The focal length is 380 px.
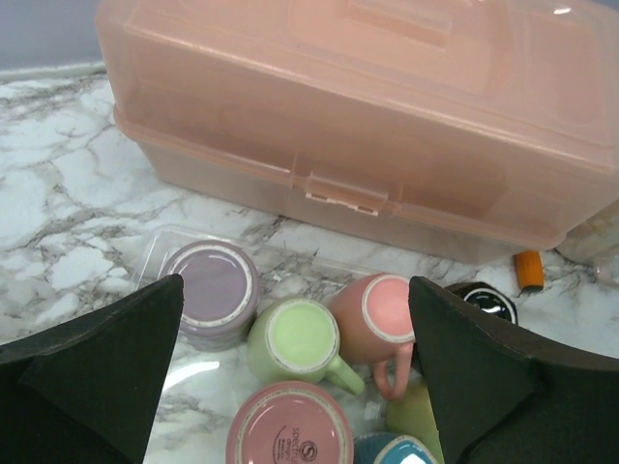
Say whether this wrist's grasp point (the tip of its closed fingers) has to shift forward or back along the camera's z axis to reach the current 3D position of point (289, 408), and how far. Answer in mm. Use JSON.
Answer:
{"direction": "forward", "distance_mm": 111}

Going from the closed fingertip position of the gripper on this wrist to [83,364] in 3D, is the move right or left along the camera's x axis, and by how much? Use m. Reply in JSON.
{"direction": "left", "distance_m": 0.045}

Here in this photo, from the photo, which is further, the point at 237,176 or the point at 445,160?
the point at 237,176

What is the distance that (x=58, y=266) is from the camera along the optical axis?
381 mm

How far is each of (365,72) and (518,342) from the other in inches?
8.91

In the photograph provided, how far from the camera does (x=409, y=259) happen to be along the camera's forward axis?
0.447 metres

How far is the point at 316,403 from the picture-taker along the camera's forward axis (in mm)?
264

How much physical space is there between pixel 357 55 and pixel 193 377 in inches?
12.51

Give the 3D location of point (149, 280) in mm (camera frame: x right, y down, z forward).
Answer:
(-169, 46, 390)

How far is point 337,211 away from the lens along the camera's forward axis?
14.99 inches

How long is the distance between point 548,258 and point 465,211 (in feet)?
0.747

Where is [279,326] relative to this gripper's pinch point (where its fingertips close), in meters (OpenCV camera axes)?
(-0.019, 0.050, 0.144)

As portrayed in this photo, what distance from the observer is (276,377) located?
293 millimetres

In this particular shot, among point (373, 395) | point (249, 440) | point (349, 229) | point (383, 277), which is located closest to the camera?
point (249, 440)

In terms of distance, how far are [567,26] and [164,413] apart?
0.488 m

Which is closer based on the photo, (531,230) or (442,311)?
(442,311)

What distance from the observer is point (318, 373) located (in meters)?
0.291

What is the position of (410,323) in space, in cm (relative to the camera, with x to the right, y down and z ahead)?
(8.0, 7.1, 31.1)

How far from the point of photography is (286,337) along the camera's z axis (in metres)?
0.291

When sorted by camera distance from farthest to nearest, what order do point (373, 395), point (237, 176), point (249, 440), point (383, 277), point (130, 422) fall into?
point (373, 395), point (237, 176), point (383, 277), point (249, 440), point (130, 422)

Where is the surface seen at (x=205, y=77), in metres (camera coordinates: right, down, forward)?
(-0.075, -0.111, 0.263)

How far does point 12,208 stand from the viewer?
395 millimetres

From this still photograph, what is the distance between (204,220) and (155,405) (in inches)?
12.45

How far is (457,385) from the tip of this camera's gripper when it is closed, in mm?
70

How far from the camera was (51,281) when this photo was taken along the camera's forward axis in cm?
37.5

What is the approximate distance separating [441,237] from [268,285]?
0.187 m

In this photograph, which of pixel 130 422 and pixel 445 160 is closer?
pixel 130 422
